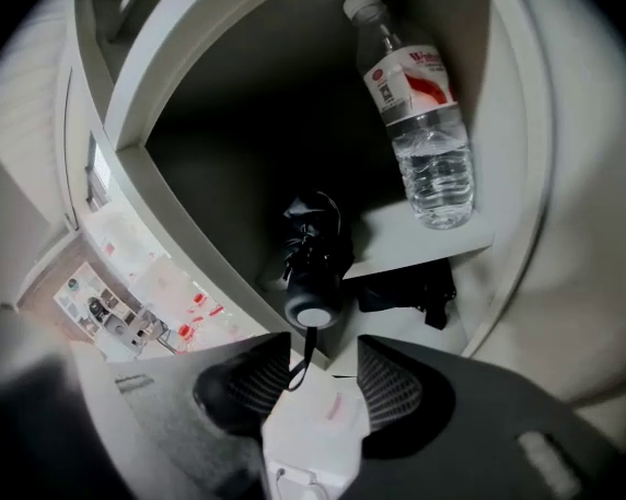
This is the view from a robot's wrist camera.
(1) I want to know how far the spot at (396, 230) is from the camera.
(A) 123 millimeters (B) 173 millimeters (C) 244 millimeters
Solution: B
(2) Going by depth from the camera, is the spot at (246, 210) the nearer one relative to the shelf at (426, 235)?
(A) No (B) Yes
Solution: A
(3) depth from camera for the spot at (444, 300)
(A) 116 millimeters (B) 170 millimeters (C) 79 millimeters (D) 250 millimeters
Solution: D
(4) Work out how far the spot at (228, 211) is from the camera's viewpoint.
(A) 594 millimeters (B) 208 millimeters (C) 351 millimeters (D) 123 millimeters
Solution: B
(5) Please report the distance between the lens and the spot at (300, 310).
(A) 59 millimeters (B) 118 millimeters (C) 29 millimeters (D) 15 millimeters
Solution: B
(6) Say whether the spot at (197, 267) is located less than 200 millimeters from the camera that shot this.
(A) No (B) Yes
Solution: B
